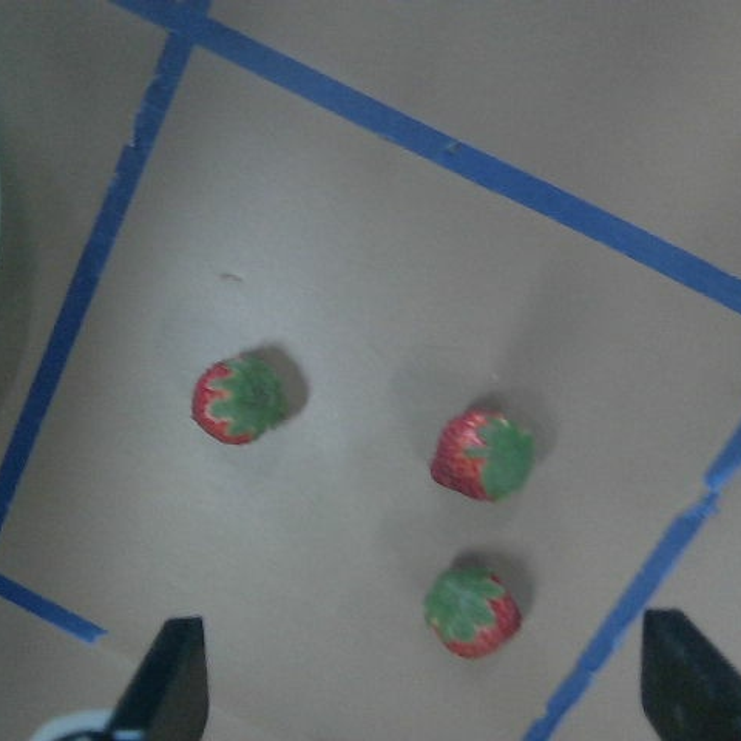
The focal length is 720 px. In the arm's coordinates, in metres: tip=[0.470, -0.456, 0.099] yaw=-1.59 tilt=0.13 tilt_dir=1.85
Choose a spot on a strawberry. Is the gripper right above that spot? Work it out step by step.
Strawberry: at (483, 456)
Spot straight below the gripper: (435, 486)
Offset right in the image ≈ 0.017 m
Offset up in the image ≈ 0.020 m
Image right, in the arm's axes = (cos(yaw), sin(yaw)) = (cos(-1.59), sin(-1.59)) = (-0.019, -1.000)
Image up, in the arm's axes = (-sin(yaw), cos(yaw)) = (1.000, -0.019)
Move = offset right * image right + offset up * image up = 0.017 * (-0.019, -1.000) + 0.020 * (1.000, -0.019) = (0.020, -0.017) m
Goal = tip + move = (0.470, -0.456) + (0.020, -0.017) = (0.490, -0.473) m
Distance to move = sqrt(0.020^2 + (-0.017)^2) = 0.026 m
Lined up (within 0.02 m)? 0.026 >= 0.02, so no
